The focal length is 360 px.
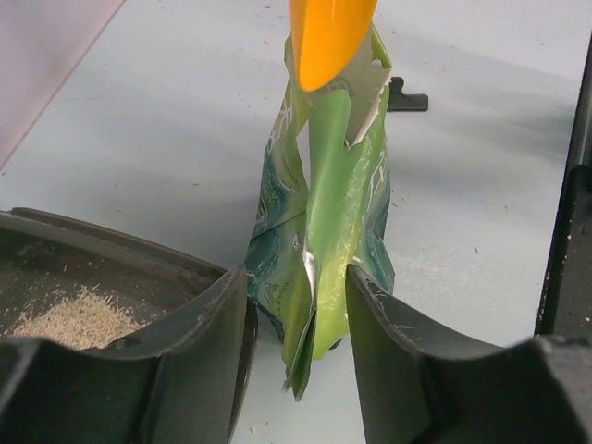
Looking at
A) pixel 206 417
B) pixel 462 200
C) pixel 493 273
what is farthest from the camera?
pixel 462 200

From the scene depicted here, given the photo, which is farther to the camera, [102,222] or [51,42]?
[51,42]

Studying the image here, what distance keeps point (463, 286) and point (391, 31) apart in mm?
386

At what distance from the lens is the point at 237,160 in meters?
0.477

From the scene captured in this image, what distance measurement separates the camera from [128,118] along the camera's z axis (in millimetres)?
510

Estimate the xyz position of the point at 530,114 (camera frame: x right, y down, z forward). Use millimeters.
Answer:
(308, -148, 477)

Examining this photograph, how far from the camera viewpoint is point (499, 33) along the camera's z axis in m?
0.526

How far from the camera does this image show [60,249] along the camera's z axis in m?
0.430

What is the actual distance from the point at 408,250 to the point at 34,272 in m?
0.446

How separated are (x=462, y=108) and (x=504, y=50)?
0.406ft

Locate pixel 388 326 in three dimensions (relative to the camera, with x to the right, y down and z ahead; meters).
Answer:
(0.021, 0.024, 0.085)

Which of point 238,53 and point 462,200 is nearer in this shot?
point 462,200

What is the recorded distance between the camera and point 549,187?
0.442 m

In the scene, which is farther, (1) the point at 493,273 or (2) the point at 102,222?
(2) the point at 102,222

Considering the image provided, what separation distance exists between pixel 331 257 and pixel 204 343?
0.119 metres

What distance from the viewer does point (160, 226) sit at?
45.0 cm

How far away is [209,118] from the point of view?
502 mm

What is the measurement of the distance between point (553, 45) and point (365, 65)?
0.467m

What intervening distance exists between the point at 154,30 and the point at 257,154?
0.292 meters

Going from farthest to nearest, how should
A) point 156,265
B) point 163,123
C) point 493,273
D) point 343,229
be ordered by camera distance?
point 163,123 > point 493,273 > point 156,265 > point 343,229

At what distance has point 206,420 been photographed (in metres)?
0.090

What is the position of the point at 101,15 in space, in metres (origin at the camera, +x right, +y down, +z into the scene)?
(-0.318, -0.337, 0.575)

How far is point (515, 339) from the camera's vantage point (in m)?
0.387
